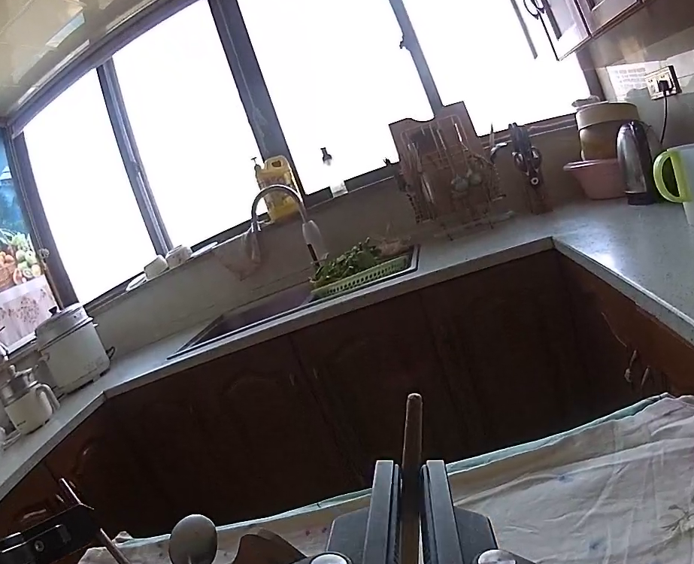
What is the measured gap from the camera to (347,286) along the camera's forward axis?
1249 mm

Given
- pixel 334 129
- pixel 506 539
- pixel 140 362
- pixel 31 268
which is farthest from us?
pixel 31 268

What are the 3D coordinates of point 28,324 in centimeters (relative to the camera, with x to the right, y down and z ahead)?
(-153.8, 13.2, 184.3)

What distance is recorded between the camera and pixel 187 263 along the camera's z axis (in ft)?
5.97

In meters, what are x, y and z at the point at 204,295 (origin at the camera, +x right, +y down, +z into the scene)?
(-0.579, 0.043, 1.822)

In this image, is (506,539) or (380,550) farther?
(506,539)

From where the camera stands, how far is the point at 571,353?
3.537 ft

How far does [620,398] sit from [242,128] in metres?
1.71

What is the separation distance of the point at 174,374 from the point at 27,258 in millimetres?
1378

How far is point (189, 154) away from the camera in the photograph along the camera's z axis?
192.3 centimetres

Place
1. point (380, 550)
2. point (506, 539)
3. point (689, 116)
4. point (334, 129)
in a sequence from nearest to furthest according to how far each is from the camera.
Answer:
point (380, 550) → point (506, 539) → point (689, 116) → point (334, 129)

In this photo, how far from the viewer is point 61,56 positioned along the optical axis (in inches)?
71.46

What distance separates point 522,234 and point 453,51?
0.94 meters

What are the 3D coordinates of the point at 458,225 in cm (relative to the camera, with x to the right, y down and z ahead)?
(35.1, -18.7, 145.1)

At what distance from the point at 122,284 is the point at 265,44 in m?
1.25

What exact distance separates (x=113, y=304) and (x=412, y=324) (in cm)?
147.4

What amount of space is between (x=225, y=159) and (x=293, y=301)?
76.4 cm

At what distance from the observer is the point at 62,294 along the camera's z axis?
6.922 ft

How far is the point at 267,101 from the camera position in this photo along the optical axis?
1.80 metres

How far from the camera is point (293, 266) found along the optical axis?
1.71m

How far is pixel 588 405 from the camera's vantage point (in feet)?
3.52

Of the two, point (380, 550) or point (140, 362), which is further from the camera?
point (140, 362)

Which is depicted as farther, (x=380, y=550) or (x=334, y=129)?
(x=334, y=129)
